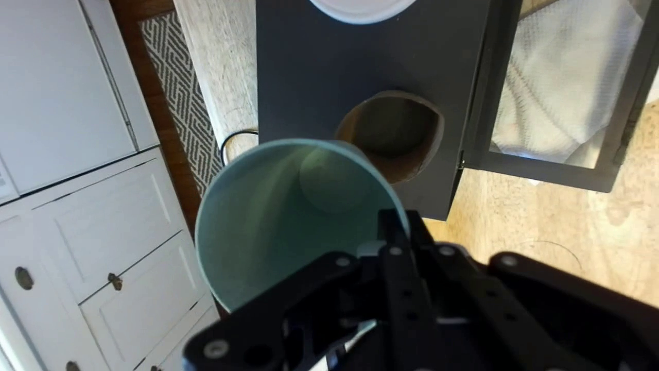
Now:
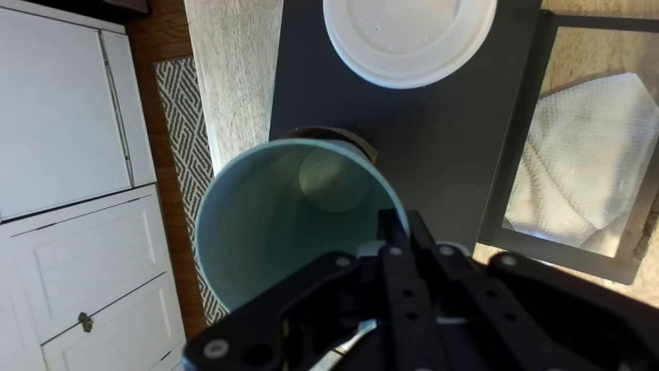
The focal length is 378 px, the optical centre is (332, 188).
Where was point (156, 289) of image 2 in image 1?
[175, 246]
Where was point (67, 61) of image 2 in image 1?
[51, 29]
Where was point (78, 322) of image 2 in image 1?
[108, 282]
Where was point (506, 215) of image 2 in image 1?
[493, 139]
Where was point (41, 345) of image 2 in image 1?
[79, 305]
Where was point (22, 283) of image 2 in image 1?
[51, 251]
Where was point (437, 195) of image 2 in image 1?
[418, 123]
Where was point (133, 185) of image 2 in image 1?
[137, 150]
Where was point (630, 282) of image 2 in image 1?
[609, 190]
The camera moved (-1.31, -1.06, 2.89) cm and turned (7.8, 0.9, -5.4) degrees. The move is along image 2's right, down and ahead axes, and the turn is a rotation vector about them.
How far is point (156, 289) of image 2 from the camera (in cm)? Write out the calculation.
Same point in image 1: (175, 246)
Lens distortion: small
Corrected for the turn = (175, 246) rotated by (-7.8, -0.9, 5.4) degrees = (156, 285)
Parallax in y = 285 - 289 = -4 px, too small to triangulate
Depth ≈ 168.4 cm
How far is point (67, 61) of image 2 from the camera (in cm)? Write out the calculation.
Same point in image 1: (51, 29)
Lens distortion: small
Corrected for the turn = (51, 29) rotated by (-7.8, -0.9, 5.4) degrees = (69, 61)
Parallax in x = 69 - 67 = 2 px, too small to triangulate
Depth ≈ 129.2 cm
